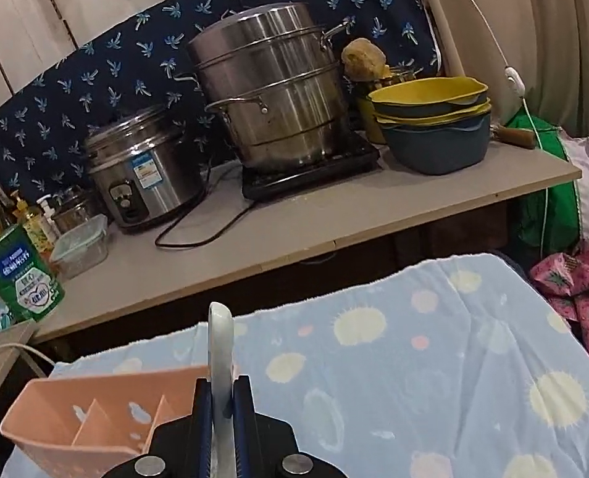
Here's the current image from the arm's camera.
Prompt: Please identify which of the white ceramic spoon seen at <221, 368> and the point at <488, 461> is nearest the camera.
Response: The nearer one is the white ceramic spoon seen at <221, 368>.

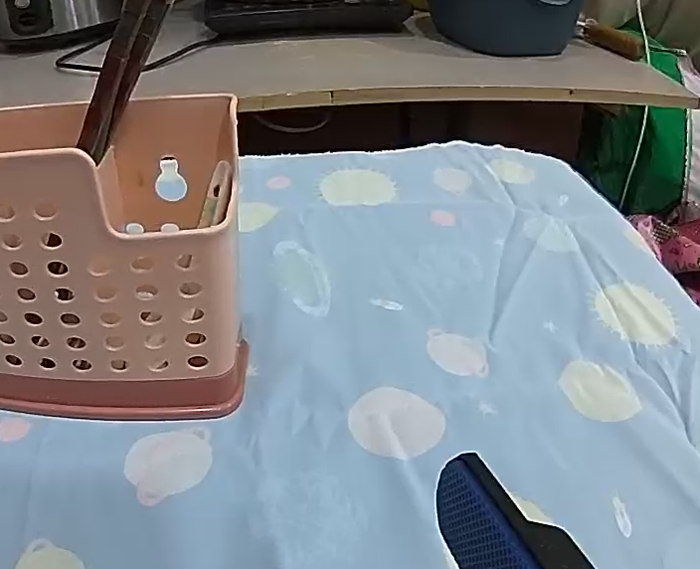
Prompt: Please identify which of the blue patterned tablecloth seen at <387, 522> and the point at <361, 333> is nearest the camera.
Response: The nearer one is the blue patterned tablecloth seen at <387, 522>.

